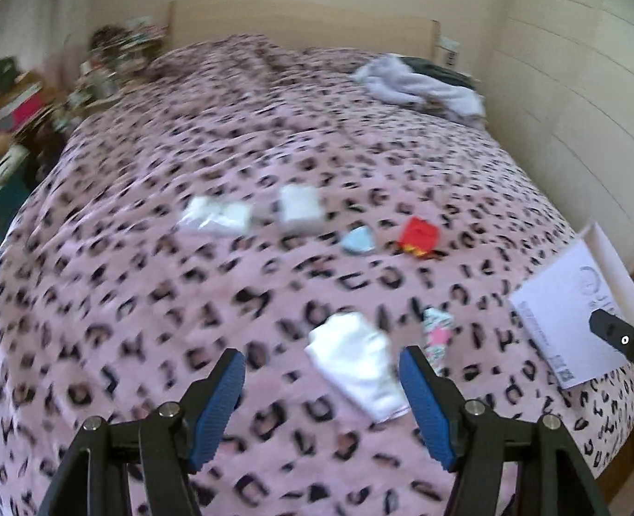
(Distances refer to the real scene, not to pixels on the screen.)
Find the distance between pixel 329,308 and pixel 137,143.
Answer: Around 0.620 m
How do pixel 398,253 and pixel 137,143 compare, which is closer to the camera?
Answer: Pixel 398,253
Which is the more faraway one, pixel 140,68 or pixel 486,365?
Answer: Pixel 140,68
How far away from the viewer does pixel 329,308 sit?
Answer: Around 0.336 m
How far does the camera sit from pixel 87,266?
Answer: Around 0.315 m
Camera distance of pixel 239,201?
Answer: Around 0.453 m
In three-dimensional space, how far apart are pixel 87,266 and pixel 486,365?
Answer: Around 0.577 m
